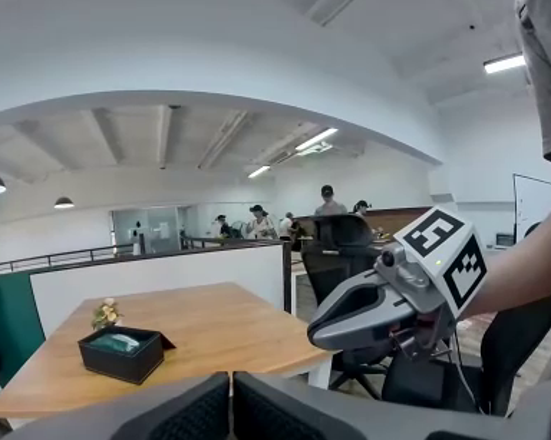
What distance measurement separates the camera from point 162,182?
5.939 meters

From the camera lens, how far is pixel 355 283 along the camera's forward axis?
256 millimetres

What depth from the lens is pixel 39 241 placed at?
4.010 m

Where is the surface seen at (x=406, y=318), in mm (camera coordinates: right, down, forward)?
(130, 88, 186)

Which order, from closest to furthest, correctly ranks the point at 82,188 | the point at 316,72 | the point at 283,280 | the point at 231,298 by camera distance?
1. the point at 231,298
2. the point at 283,280
3. the point at 316,72
4. the point at 82,188

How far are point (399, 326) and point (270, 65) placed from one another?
2.212 meters

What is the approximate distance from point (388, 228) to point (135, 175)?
6605 millimetres

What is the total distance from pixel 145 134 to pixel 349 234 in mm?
5480

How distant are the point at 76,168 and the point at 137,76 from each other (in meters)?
5.729

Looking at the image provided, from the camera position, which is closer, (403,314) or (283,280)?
(403,314)

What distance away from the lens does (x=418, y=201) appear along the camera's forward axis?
4.043m

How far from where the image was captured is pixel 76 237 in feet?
15.171

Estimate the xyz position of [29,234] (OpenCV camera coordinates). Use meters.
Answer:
(-7.057, 0.036, 3.860)

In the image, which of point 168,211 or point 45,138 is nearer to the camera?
point 45,138

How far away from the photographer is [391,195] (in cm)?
452.9

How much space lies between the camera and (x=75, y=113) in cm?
298.0

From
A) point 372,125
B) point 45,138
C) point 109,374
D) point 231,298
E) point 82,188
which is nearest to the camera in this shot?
point 109,374

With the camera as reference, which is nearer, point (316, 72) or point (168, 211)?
point (316, 72)

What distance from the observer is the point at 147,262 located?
1.186 metres

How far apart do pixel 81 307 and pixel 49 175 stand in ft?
22.020

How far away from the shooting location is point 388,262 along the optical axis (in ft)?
0.773

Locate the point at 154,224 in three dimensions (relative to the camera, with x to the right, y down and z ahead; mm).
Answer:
(-3491, 31, 5685)

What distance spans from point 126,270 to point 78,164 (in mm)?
6014
